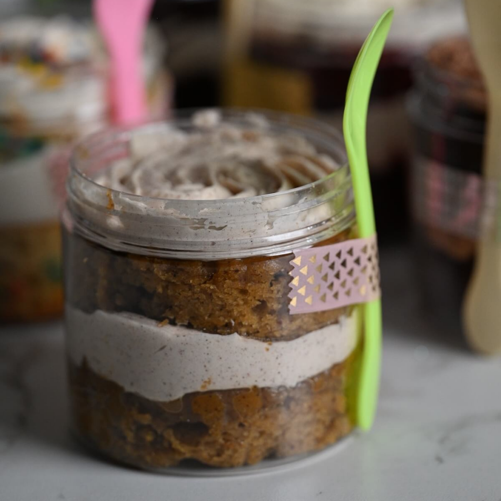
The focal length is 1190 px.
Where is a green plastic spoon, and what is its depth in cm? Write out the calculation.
Pixel: (363, 204)
Edge pixels: (367, 426), (375, 23)
Size in pixels = √((375 − 367)² + (426 − 23)²) = 403 px
True size ≈ 9.8 cm
Depth = focal length × true size ÷ size in pixels = 1190 × 9.8 ÷ 403 = 28.9 cm
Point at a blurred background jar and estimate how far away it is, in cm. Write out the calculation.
Pixel: (447, 175)
Edge pixels: (445, 330), (450, 39)
Size in pixels = √((450 − 445)² + (330 − 39)²) = 291 px
True size ≈ 8.5 cm
Depth = focal length × true size ÷ size in pixels = 1190 × 8.5 ÷ 291 = 34.8 cm
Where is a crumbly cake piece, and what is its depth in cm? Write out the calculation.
Pixel: (213, 420)
Edge pixels: (75, 424), (352, 414)
Size in pixels = √((352 − 75)² + (424 − 414)²) = 277 px
True size ≈ 6.8 cm
Depth = focal length × true size ÷ size in pixels = 1190 × 6.8 ÷ 277 = 29.2 cm
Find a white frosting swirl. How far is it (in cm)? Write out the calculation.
Pixel: (216, 162)
Edge pixels: (95, 178), (331, 158)
Size in pixels = √((331 − 95)² + (178 − 158)²) = 237 px
True size ≈ 6.2 cm
Depth = focal length × true size ÷ size in pixels = 1190 × 6.2 ÷ 237 = 31.1 cm
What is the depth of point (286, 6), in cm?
41.7
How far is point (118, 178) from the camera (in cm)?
30.7
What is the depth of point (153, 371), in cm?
28.6
